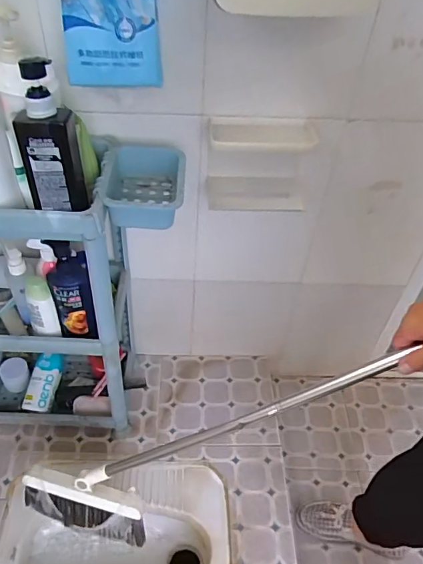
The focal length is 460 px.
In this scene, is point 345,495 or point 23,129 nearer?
point 23,129

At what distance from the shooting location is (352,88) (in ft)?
2.57

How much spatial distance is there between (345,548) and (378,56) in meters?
1.01

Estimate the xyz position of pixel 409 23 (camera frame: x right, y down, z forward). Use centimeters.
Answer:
(28.8, -37.7, 71.3)

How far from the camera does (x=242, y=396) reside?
120.8 centimetres

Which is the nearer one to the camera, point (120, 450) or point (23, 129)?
point (23, 129)

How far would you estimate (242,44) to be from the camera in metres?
0.72

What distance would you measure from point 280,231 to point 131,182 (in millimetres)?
355

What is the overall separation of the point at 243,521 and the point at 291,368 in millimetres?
466

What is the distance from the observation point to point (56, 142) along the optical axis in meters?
0.62

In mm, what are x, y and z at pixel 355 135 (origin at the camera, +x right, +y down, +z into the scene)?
(253, -257, 847)

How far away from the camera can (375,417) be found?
1.30 m

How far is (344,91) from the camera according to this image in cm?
78.7

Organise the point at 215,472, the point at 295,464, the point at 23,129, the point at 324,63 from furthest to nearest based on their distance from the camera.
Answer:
1. the point at 295,464
2. the point at 215,472
3. the point at 324,63
4. the point at 23,129

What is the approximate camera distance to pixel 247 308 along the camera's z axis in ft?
3.84

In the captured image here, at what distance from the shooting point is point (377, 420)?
51.03 inches

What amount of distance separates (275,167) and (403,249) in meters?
0.38

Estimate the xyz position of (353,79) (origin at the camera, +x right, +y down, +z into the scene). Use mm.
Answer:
(225, -323, 771)

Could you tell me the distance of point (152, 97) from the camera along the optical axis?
79.4 cm

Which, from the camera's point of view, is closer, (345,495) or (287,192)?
(287,192)

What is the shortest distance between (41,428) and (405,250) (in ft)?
3.15

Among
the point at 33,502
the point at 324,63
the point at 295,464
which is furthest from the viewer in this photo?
the point at 295,464

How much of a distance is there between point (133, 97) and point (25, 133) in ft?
0.79
